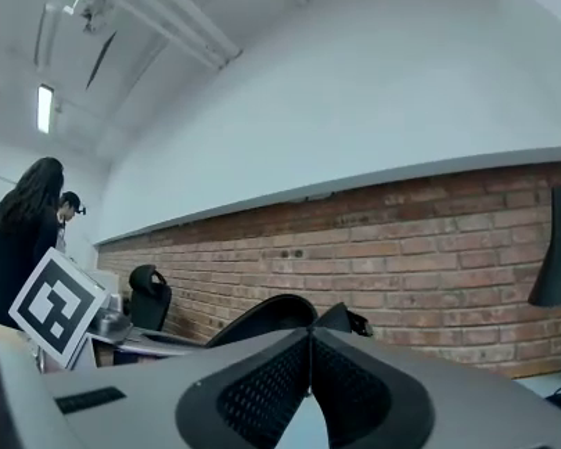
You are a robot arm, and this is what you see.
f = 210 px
How far back from the lens is the point at <377, 68>, in centimetres? Just the number. -> 69
I'm trying to figure out if the point at <164, 157> or the point at <473, 349> is closer to the camera. Which? -> point at <473, 349>
What's the front-to-back distance from the point at <482, 221> to the point at <290, 229>, relative to the camera, in centimetres? Just the number. -> 44
which is nearer, the point at <157, 155> or the point at <445, 329> -> point at <445, 329>
What is the distance between the point at <473, 349> and the point at <290, 229>, measured point to point, in centimetres? Just the number. -> 81
